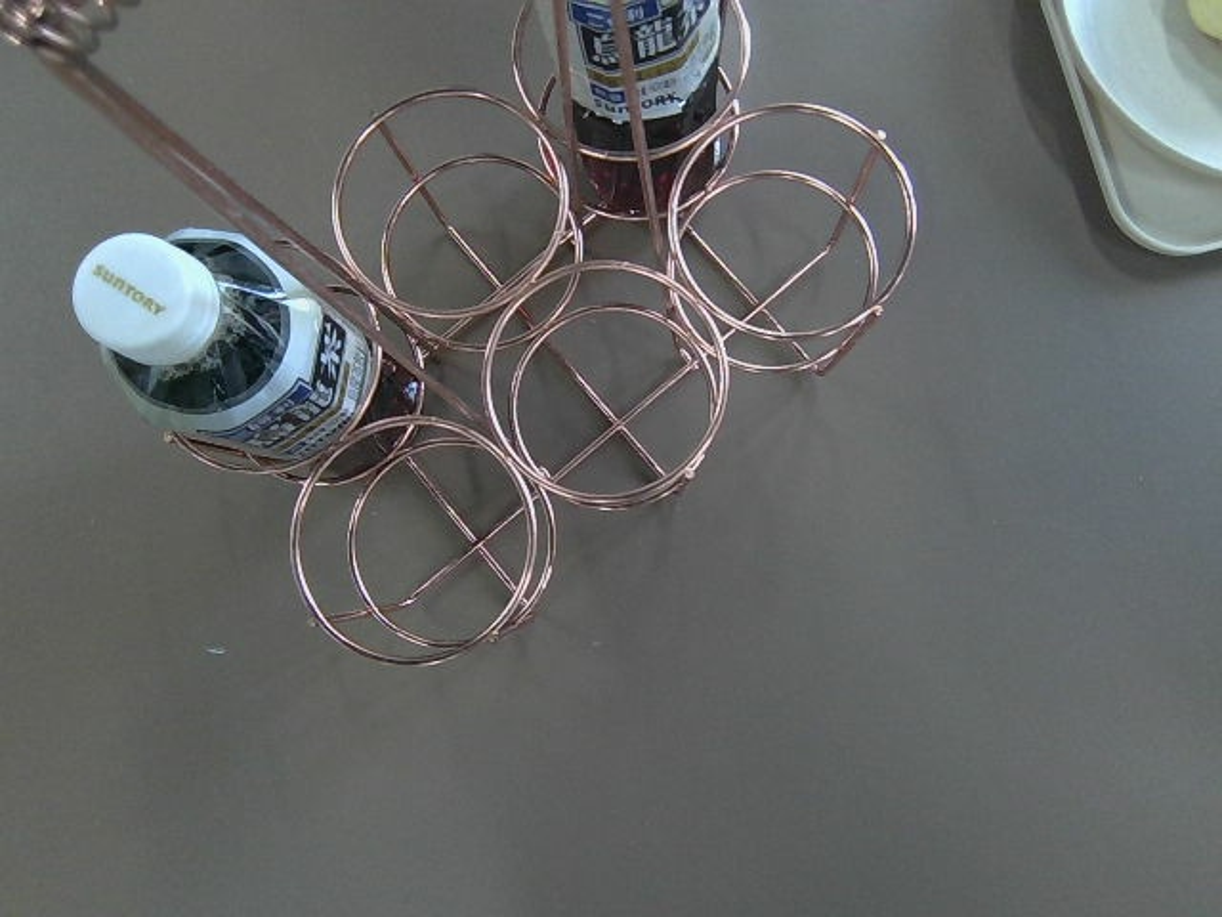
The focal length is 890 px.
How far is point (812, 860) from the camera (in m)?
0.401
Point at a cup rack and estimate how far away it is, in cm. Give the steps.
Position in the image: (482, 467)
Edge pixels: (458, 90), (458, 654)
Span in the image = 654 - 90 = 564 px
Physical span ≈ 28.0 cm
Distance = focal length × physical span / span in the image = 890 × 28.0 / 564 = 44.2 cm
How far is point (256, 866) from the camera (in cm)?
41.5
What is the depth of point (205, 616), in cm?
42.9
